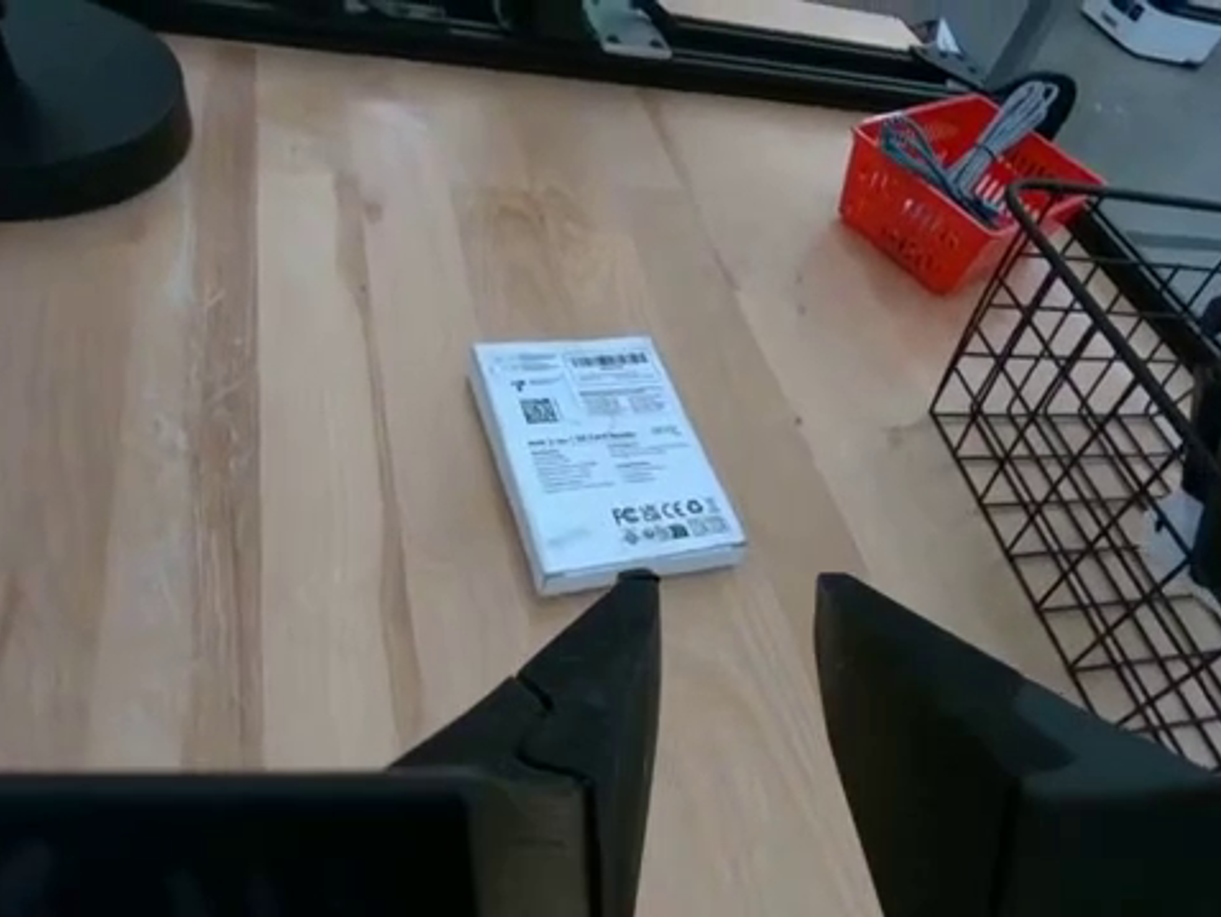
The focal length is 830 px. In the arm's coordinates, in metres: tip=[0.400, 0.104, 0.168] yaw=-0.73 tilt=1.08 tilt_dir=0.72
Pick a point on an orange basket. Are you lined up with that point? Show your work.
Orange basket: pixel (897, 208)
Spot straight below the gripper: (552, 914)
Offset right in the picture ≈ 0.168 m
Offset up in the picture ≈ 0.379 m
Picture right, in the arm's axes = (cos(yaw), sin(yaw)) = (cos(-0.73), sin(-0.73)) = (0.745, -0.667)
Picture up, in the arm's axes = (-sin(yaw), cos(yaw)) = (0.667, 0.745)
Move = offset right × picture right + offset up × picture up = 0.168 × (0.745, -0.667) + 0.379 × (0.667, 0.745) = (0.378, 0.170) m
Goal = tip + move = (0.400, 0.104) + (0.378, 0.170) = (0.778, 0.274) m
Length of the move = √(0.378² + 0.170²) = 0.414 m
Lined up (within 0.02 m)? 0.414 ≥ 0.02, so no
